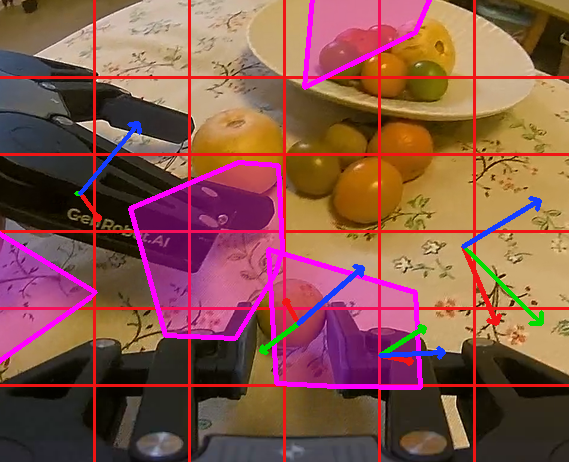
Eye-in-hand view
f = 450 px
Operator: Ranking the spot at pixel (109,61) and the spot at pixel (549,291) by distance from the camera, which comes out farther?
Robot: The spot at pixel (109,61).
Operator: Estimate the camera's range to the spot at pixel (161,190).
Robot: 0.148 metres.
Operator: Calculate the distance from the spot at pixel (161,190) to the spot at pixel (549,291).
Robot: 0.183 metres.
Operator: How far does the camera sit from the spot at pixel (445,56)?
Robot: 0.289 metres.
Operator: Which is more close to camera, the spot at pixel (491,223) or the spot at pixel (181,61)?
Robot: The spot at pixel (491,223).
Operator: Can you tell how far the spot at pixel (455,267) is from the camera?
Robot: 0.203 metres.
